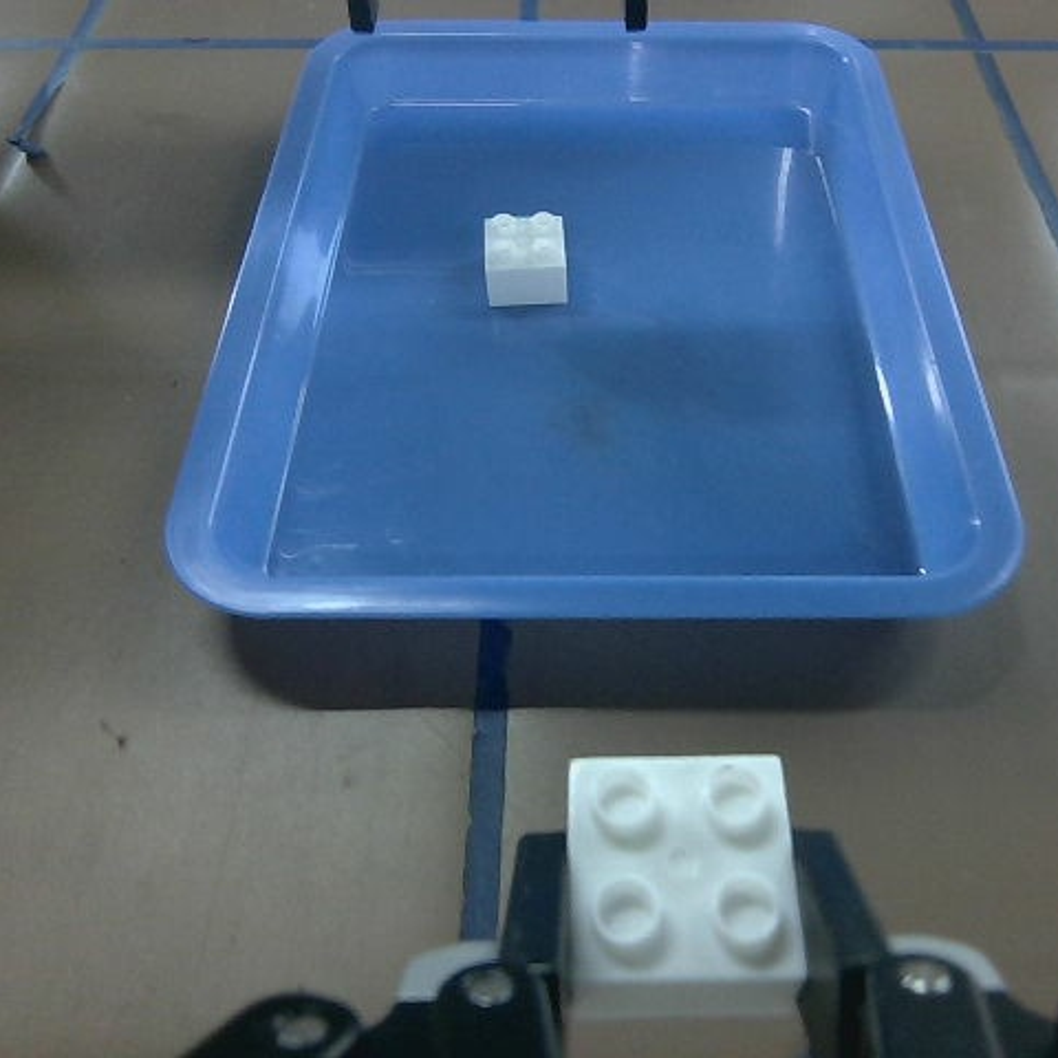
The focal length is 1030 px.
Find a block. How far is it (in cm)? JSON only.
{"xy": [525, 254], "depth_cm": 40.5}
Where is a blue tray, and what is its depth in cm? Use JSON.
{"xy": [741, 430], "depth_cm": 37.6}
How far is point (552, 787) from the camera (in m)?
0.296
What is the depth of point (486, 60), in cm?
49.1
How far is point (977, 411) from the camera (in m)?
0.342
